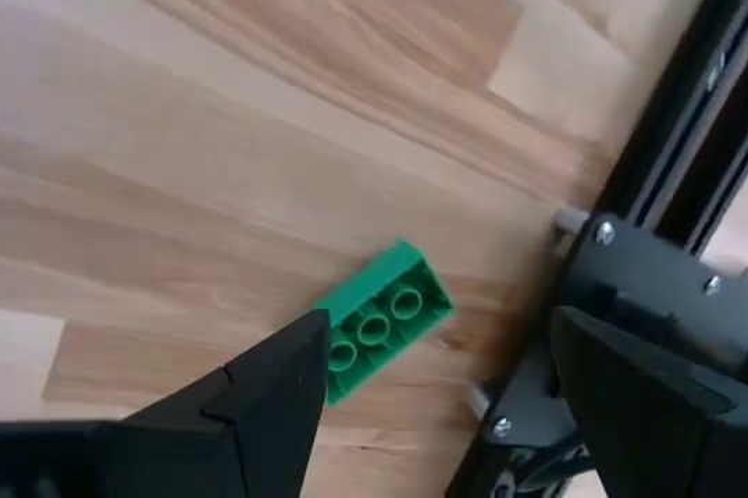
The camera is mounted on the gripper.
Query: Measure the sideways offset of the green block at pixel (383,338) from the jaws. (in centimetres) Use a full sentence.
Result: The horizontal offset in the image from the tool tip to the green block at pixel (383,338) is 1.9 centimetres to the left.
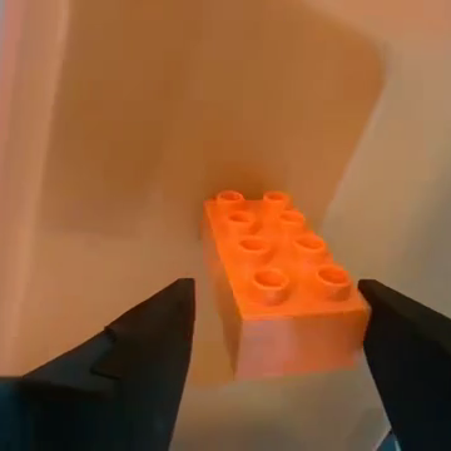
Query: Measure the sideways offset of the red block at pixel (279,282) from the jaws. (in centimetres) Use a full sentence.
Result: The horizontal offset in the image from the tool tip to the red block at pixel (279,282) is 0.2 centimetres to the left.
